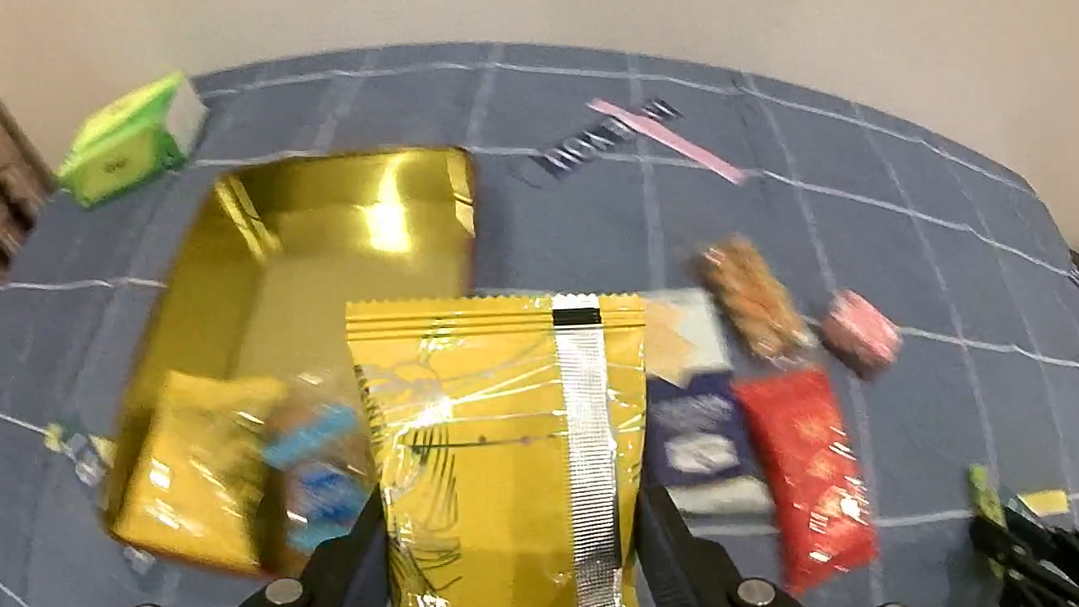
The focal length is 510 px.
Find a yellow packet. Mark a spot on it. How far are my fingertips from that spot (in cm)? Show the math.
Where the fingertips would meet: pixel (517, 487), depth ≈ 13.1 cm
Yellow packet: pixel (504, 488), depth ≈ 10.1 cm
Forward = object depth − fingertip depth = 10.1 − 13.1 = -3.0 cm
Right of the fingertips ≈ -0.2 cm
Down from the fingertips ≈ -0.8 cm
Total distance = √(forward² + right² + down²) = √((-3.0)² + (-0.2)² + (-0.8)²) = 3.1 cm
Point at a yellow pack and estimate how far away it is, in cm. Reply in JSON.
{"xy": [191, 481], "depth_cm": 18.2}
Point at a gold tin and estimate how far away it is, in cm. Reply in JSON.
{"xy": [330, 249], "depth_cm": 29.8}
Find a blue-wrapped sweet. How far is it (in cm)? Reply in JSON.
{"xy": [319, 474], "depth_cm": 18.6}
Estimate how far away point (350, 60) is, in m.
0.416
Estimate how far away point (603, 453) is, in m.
0.104
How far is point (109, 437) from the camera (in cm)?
23.7
